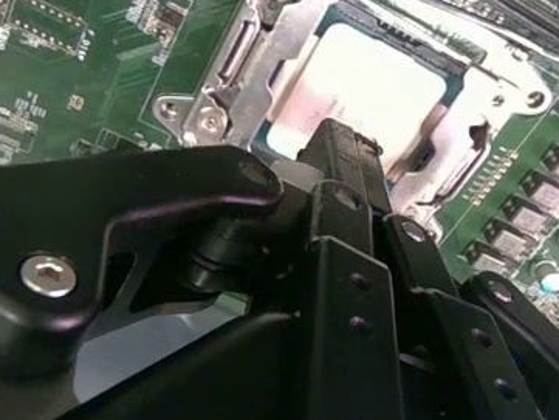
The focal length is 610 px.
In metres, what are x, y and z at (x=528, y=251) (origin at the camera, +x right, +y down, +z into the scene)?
(0.088, 0.015, 0.212)

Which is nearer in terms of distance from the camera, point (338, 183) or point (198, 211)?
point (198, 211)

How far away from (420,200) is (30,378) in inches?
5.39

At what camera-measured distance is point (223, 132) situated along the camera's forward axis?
18.5 centimetres

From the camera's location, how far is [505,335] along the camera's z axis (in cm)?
11.0

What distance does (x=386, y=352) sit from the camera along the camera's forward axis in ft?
0.262

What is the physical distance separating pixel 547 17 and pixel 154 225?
0.132 meters

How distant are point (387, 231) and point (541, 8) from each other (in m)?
0.090

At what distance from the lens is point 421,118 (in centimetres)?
17.6

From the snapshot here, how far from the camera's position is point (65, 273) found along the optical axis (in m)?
0.072

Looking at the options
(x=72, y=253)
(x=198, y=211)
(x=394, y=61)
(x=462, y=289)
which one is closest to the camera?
(x=72, y=253)

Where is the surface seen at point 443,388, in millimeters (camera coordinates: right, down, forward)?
(24, 26, 88)

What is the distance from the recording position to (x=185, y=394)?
0.070 meters

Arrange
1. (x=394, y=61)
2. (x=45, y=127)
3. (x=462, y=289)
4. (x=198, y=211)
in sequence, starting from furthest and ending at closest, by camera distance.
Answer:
(x=45, y=127) → (x=394, y=61) → (x=462, y=289) → (x=198, y=211)

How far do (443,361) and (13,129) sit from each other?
15.6 centimetres

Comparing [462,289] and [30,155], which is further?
[30,155]

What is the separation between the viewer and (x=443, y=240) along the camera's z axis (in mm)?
211

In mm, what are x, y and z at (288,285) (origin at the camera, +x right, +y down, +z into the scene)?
(2, 12, 100)

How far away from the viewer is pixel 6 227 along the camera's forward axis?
0.242ft

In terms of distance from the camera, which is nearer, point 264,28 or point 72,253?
point 72,253

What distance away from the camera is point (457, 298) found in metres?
0.109

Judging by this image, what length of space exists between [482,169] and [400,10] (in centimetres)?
6.0
